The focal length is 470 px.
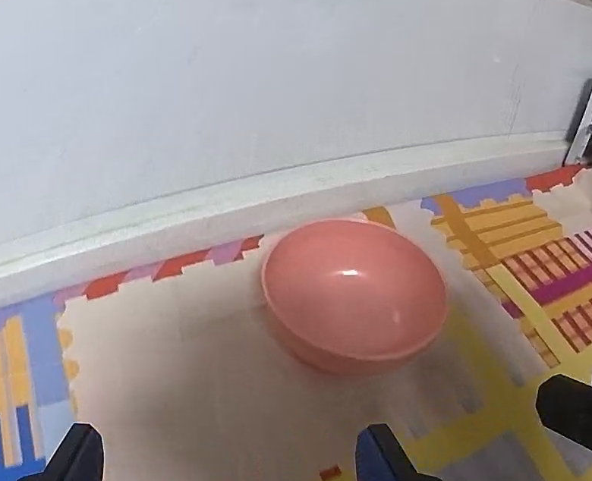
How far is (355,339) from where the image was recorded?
322 mm

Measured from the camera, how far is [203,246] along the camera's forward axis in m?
0.373

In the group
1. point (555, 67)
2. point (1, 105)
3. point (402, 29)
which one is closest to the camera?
point (1, 105)

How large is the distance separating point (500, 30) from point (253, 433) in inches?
16.55

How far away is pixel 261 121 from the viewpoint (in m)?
0.350

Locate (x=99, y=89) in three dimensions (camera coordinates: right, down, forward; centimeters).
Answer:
(-12.2, -10.2, 27.2)

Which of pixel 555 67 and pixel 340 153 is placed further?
pixel 555 67

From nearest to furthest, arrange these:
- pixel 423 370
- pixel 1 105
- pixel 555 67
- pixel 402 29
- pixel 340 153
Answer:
pixel 1 105
pixel 423 370
pixel 402 29
pixel 340 153
pixel 555 67

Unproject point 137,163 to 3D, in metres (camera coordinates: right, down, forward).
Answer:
(-0.112, -0.058, 0.320)

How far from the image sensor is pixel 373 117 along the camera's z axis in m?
0.398

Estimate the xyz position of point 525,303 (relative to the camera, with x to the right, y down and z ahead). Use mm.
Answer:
(208, 49, 381)

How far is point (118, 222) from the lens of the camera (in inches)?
13.39

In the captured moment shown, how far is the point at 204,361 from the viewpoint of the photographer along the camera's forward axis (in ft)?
1.005

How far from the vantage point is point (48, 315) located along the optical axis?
0.312 meters

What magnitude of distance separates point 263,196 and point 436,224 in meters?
0.173

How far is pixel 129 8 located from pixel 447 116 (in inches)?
12.29

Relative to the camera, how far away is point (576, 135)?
575 mm

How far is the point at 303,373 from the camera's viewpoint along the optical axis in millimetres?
308

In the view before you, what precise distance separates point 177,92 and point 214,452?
237 millimetres

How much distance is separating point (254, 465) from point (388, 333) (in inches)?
5.22

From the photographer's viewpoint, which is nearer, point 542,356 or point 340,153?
point 542,356

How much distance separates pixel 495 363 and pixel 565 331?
94 millimetres

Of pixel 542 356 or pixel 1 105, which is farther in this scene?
pixel 542 356
